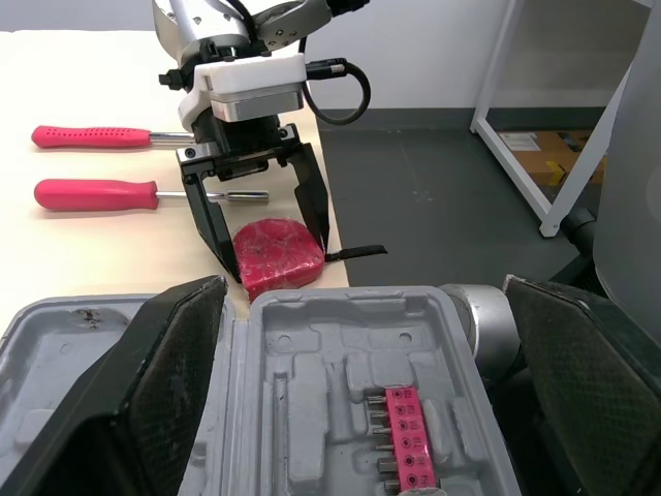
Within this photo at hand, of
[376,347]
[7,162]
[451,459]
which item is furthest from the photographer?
[7,162]

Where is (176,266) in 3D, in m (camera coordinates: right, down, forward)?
(-0.109, 0.012, 0.277)

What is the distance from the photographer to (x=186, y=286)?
8.7 centimetres

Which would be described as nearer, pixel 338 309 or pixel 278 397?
pixel 278 397

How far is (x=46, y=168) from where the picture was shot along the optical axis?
346 millimetres

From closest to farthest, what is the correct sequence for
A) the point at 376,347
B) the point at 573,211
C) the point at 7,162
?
the point at 376,347 < the point at 7,162 < the point at 573,211

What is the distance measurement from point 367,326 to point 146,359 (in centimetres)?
19.3

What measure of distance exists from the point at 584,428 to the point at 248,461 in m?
0.14

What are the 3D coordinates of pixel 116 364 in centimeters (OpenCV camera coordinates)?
(-3.3, 1.7, 6.1)

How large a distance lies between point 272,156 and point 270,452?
17.7 cm

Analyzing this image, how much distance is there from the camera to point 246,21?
256 mm

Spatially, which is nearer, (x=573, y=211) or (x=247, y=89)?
(x=247, y=89)

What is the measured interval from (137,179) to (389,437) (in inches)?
11.27

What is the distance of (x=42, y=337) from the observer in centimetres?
22.3

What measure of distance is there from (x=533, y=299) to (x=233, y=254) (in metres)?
0.20

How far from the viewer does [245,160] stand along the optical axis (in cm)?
26.1

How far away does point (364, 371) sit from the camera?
8.26 inches

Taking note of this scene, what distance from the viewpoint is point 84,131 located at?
362 millimetres

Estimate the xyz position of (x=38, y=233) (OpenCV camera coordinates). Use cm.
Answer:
(-21.7, -1.2, 29.2)

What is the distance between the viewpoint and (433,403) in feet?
0.66

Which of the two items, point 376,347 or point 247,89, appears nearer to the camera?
point 247,89

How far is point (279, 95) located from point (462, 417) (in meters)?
0.18

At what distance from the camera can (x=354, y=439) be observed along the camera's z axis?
0.646 ft
